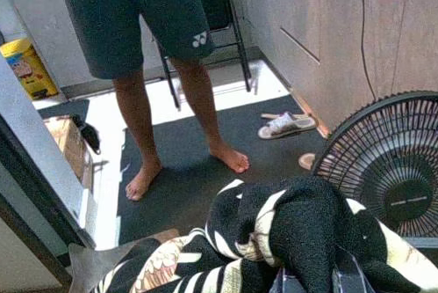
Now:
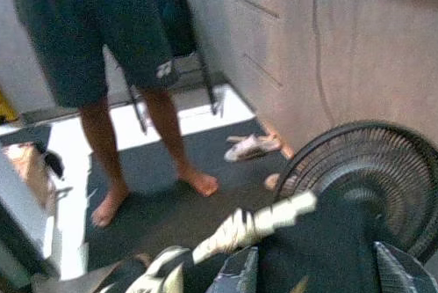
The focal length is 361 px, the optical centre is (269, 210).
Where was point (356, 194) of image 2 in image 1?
[399, 174]
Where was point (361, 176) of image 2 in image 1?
[405, 153]
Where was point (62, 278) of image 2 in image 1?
[97, 249]
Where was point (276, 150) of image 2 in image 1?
[311, 129]
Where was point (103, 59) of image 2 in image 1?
[138, 29]
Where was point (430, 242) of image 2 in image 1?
out of view
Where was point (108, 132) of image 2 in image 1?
[142, 105]
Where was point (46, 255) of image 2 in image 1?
[81, 226]
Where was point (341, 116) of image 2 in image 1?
[383, 91]
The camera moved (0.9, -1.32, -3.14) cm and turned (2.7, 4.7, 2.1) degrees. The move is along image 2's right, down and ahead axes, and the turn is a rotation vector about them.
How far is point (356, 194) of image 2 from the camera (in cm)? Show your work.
Match in image 1: (399, 174)
Lens distortion: small
Corrected for the turn = (399, 174) rotated by (-2.7, -4.7, -2.1) degrees = (365, 188)
Shift in x = 365 - 356 = 9 px, too small to triangulate
Depth ~ 61.7 cm
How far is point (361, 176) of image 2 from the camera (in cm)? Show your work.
Match in image 1: (405, 153)
Lens distortion: small
Corrected for the turn = (405, 153) rotated by (-2.7, -4.7, -2.1) degrees = (370, 167)
Shift in x = 370 - 361 = 9 px, too small to triangulate
Depth ~ 60.7 cm
